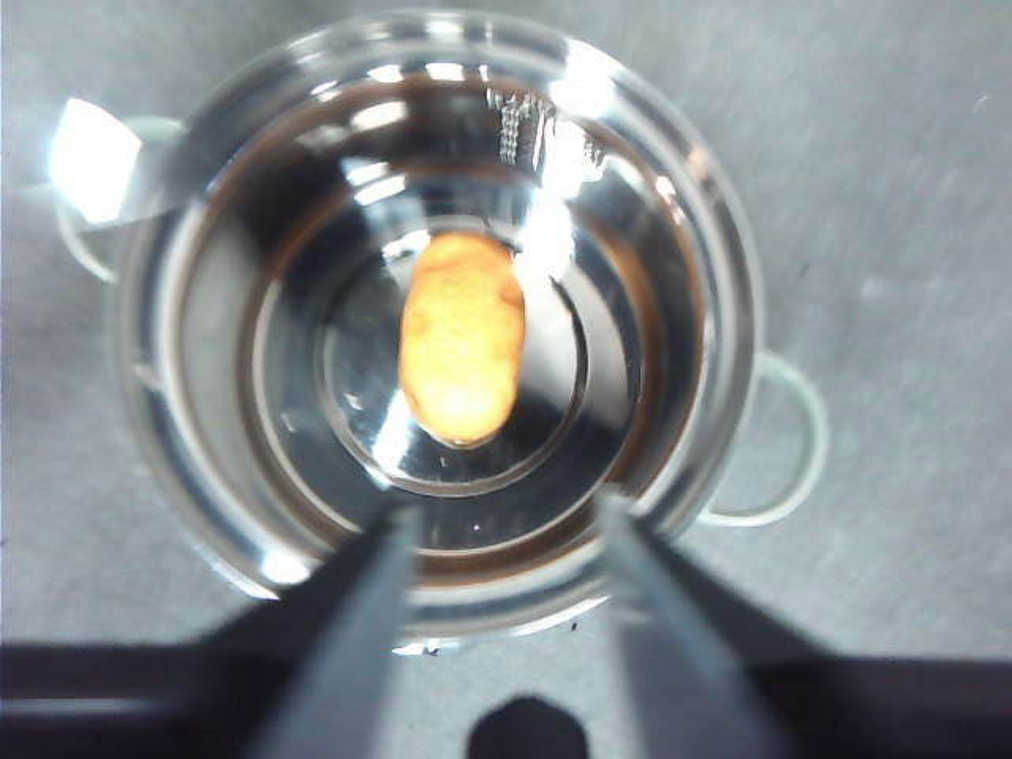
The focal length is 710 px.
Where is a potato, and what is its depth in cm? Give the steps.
Location: (462, 323)
Edge pixels: (400, 333), (522, 344)
Span in the image = sqrt((522 - 400)^2 + (344 - 333)^2) = 122 px
True span ≈ 5.2 cm
Distance from the camera = focal length * true span / span in the image = 710 * 5.2 / 122 = 30.3 cm
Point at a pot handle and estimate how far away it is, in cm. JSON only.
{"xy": [775, 370], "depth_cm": 41.1}
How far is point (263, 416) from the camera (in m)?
0.33
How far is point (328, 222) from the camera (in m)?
0.34
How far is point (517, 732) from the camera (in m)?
0.37
